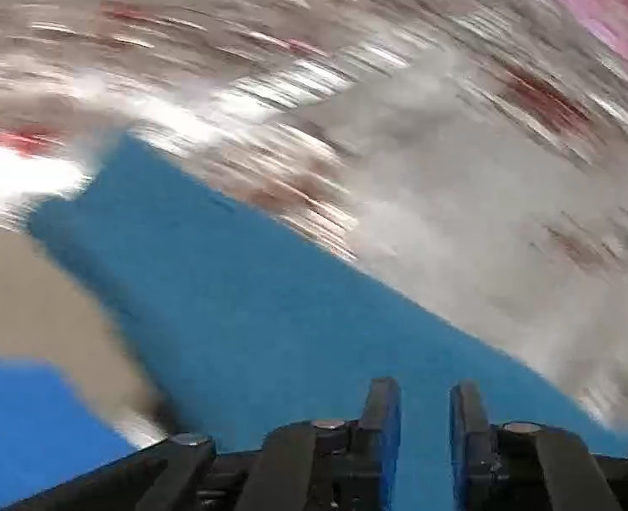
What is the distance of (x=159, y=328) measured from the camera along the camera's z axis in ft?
0.677

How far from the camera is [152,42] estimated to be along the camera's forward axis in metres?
0.300

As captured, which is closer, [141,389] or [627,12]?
[141,389]

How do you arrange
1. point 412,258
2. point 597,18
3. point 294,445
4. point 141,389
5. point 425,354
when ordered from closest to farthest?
point 294,445 < point 141,389 < point 425,354 < point 412,258 < point 597,18

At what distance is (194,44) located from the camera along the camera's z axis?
12.36 inches

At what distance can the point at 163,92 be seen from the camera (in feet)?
0.934

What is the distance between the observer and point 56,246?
212mm

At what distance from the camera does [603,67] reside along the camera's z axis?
59.5cm

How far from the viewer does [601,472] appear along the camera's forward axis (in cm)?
8.1

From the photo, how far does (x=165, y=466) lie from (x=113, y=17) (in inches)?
10.62

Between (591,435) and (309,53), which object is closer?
(591,435)

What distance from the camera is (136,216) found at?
236 millimetres

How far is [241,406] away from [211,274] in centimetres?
5.4

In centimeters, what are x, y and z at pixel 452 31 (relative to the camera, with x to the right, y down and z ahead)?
(10.4, -17.4, 46.5)

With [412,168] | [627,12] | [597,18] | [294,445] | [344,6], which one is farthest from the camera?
[627,12]

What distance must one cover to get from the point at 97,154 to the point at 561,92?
0.403 m

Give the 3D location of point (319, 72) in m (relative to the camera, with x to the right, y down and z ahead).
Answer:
(0.001, -0.103, 0.350)

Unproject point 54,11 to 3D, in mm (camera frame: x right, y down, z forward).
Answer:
(-133, -117, 280)

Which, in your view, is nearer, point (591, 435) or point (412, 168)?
point (591, 435)

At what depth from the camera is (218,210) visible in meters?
0.253

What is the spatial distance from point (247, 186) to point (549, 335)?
0.535 feet

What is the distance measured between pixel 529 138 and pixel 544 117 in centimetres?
4.5

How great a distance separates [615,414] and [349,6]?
30.7cm
